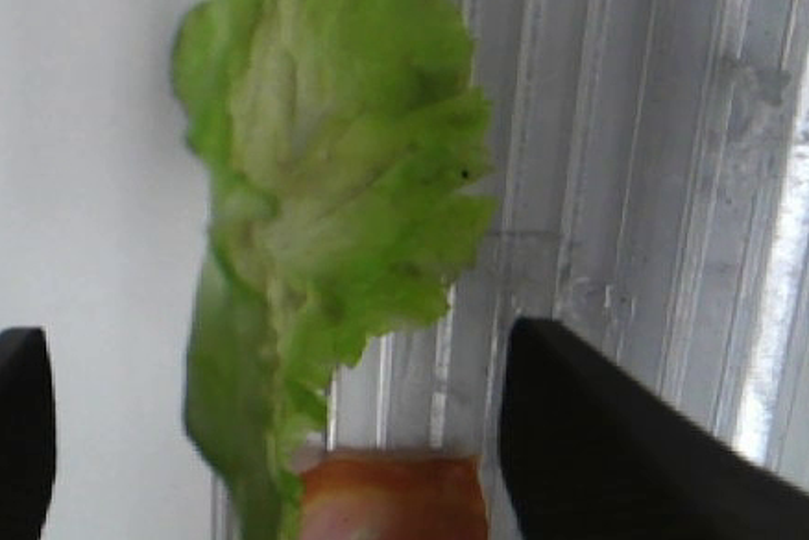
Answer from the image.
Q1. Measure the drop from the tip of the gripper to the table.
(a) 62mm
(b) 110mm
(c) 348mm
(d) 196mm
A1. a

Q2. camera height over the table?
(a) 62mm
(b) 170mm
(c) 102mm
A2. b

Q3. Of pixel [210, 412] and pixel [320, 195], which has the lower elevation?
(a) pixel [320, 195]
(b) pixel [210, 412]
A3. a

